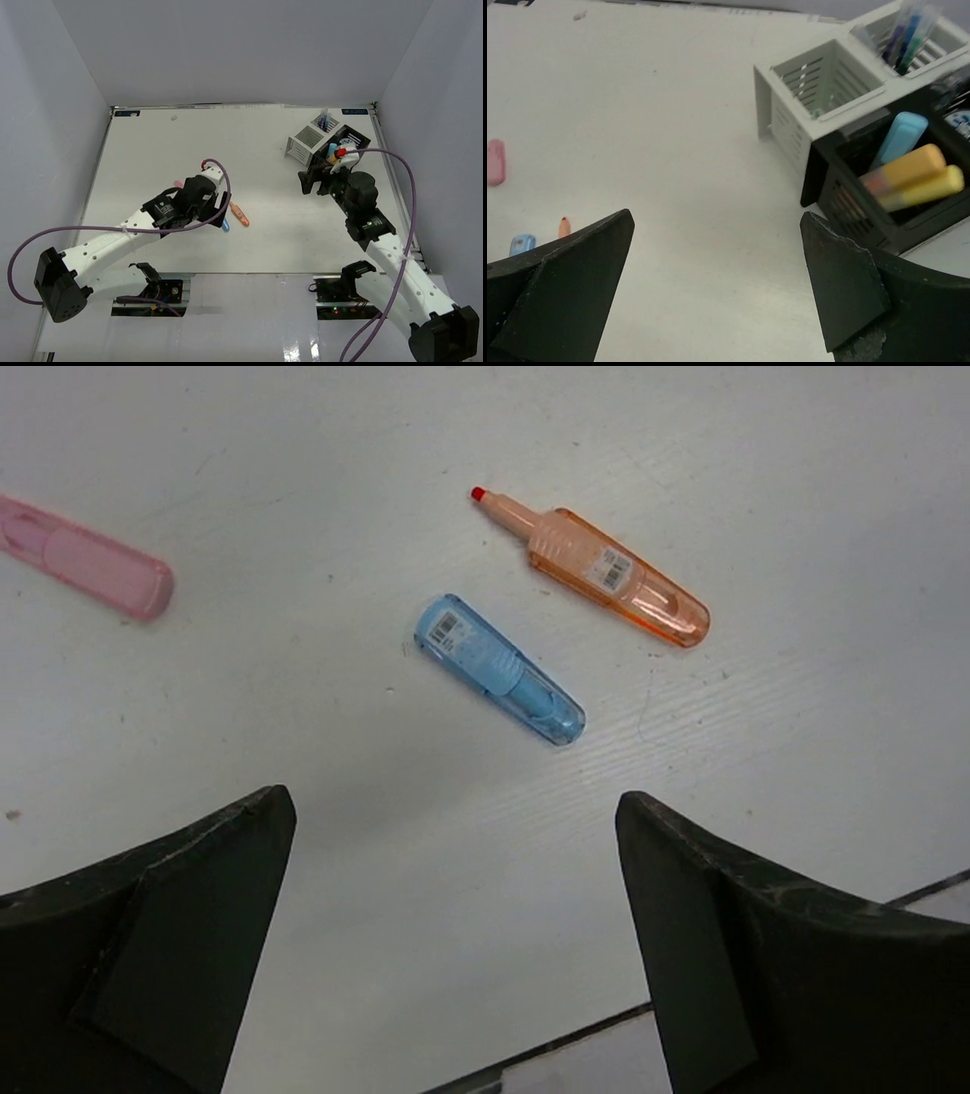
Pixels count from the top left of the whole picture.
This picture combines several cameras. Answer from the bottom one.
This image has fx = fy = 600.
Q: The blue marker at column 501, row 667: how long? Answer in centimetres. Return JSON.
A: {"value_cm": 8.5}
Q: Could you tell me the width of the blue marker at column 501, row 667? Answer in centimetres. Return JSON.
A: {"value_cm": 2.4}
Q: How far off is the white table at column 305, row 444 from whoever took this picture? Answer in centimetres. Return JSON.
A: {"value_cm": 25.4}
